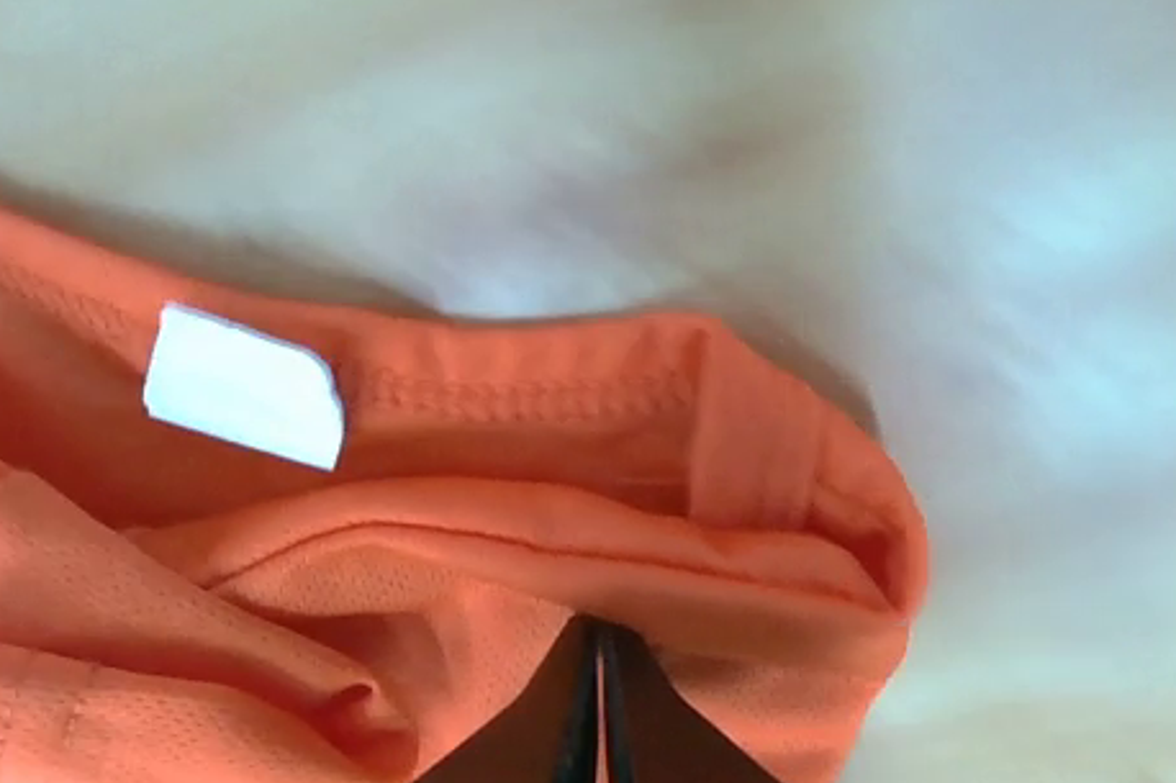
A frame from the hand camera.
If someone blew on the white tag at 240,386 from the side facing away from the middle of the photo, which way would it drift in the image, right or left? Right
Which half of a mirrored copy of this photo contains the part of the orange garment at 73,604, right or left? Right
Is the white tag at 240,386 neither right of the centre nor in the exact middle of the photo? Yes
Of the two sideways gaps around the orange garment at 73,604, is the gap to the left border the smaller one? Yes
